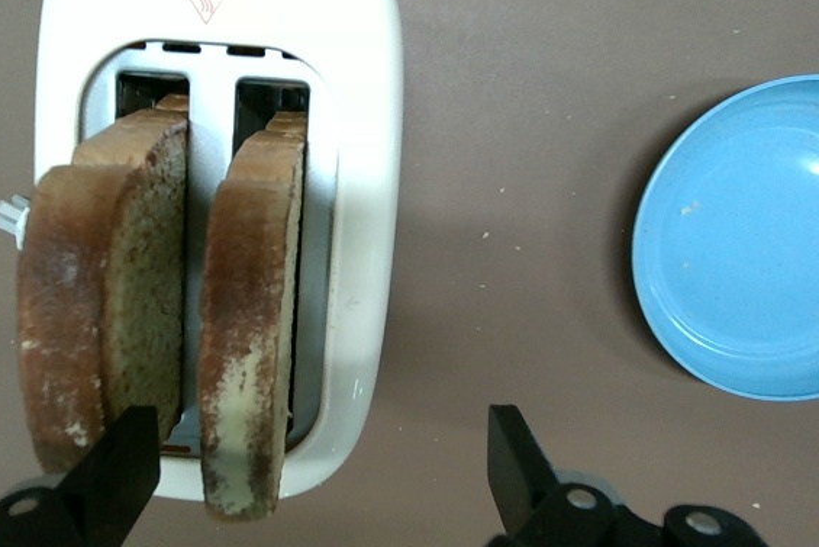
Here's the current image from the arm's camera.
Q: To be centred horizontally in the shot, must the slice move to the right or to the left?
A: Right.
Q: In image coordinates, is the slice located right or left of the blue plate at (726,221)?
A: Left.
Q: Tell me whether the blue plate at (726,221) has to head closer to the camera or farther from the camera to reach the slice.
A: Closer.
